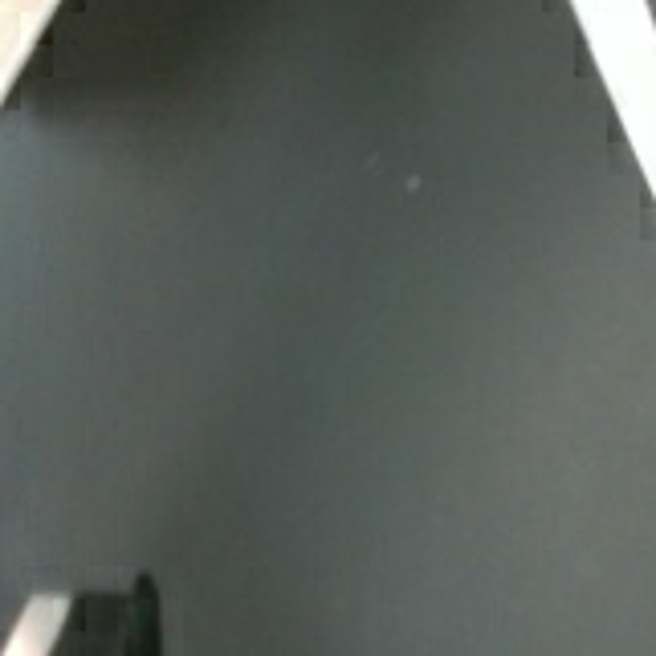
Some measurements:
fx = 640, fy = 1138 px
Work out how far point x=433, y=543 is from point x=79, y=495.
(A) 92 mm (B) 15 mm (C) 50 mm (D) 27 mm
(A) 92 mm
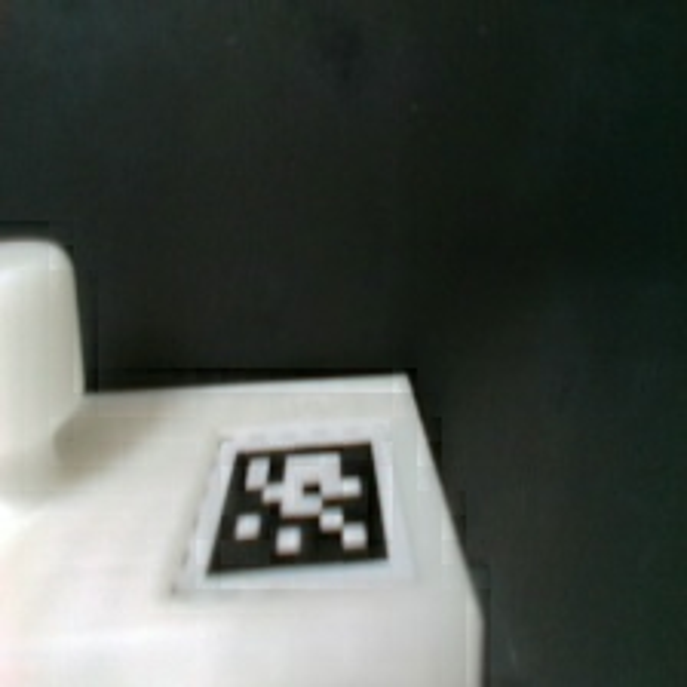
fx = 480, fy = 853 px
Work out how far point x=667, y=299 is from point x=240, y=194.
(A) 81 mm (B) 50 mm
(A) 81 mm
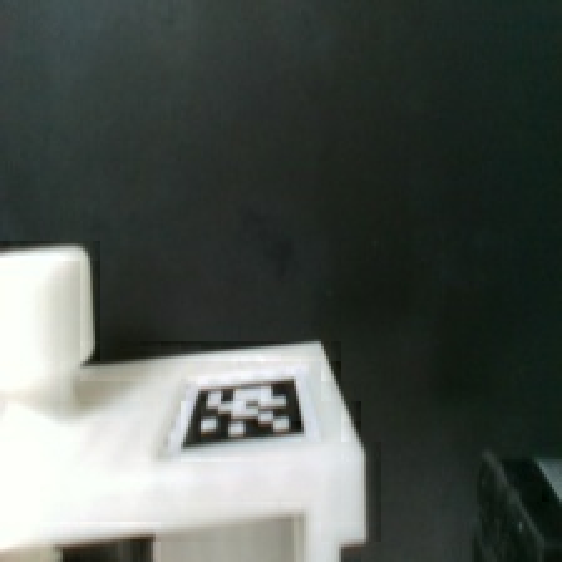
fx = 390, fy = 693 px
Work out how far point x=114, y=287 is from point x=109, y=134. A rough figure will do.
21 mm
